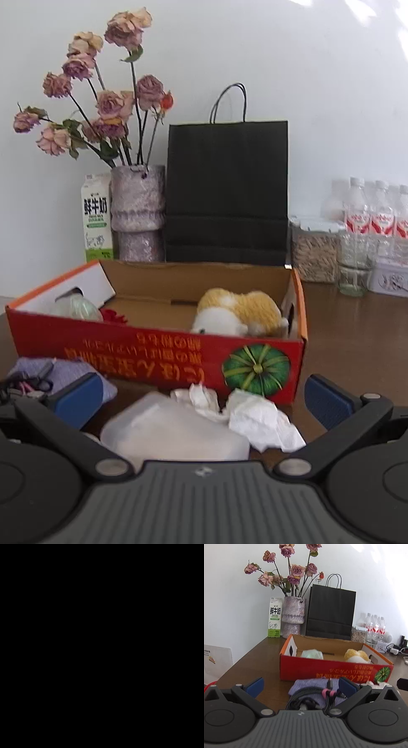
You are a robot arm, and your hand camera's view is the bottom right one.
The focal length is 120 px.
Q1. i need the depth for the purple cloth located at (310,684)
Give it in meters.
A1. 0.229m.

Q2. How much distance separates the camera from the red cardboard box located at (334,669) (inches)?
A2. I'd estimate 10.5in.

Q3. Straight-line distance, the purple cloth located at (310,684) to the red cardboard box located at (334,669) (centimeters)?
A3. About 7.3cm.

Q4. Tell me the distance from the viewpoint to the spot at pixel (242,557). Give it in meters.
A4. Roughly 0.586m.

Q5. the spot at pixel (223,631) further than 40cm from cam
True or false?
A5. True

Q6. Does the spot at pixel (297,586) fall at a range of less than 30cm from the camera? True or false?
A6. False

